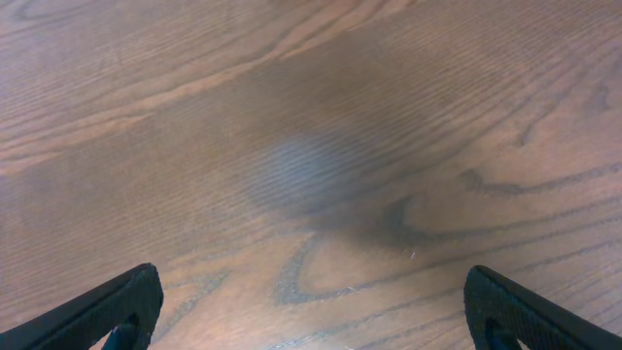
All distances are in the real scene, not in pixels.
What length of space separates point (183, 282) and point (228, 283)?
0.04 meters

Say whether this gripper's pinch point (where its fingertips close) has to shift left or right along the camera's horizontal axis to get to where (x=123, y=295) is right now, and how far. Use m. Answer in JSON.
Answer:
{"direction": "left", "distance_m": 0.047}

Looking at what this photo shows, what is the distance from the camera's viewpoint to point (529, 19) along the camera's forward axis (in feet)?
0.98

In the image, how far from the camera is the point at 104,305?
2.85 inches

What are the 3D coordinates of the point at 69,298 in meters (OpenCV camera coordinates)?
(-0.202, 0.106, 0.264)

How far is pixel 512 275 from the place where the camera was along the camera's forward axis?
0.22 metres

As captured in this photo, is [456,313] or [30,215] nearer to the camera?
[456,313]

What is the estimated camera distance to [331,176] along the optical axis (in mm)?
270

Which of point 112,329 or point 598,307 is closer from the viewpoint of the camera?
point 112,329

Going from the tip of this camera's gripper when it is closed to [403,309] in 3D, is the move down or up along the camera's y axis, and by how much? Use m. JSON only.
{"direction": "down", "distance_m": 0.063}

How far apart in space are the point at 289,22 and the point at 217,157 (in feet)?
0.56

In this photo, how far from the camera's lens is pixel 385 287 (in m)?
0.23

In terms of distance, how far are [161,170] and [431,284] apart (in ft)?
0.83

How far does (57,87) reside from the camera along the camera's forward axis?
0.36 metres

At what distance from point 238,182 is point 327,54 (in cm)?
15.5

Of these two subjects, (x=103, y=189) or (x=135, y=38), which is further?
(x=135, y=38)

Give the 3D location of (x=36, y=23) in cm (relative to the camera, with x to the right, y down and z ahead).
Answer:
(-35.0, -19.3, 40.3)

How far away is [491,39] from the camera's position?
0.975ft

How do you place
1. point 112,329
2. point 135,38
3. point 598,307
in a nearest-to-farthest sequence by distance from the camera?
point 112,329 < point 598,307 < point 135,38

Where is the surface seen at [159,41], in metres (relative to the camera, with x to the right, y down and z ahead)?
(-0.171, -0.152, 0.360)

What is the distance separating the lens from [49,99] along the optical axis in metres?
0.35

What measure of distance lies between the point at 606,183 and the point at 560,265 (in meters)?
0.08

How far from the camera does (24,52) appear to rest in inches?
15.20

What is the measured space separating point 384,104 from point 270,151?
4.41 inches

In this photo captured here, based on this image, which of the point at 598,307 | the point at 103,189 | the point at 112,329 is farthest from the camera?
the point at 103,189

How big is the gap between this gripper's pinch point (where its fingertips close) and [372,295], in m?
0.15

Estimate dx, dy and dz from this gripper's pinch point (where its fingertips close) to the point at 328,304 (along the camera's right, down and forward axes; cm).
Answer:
(1.6, 6.3, 13.9)
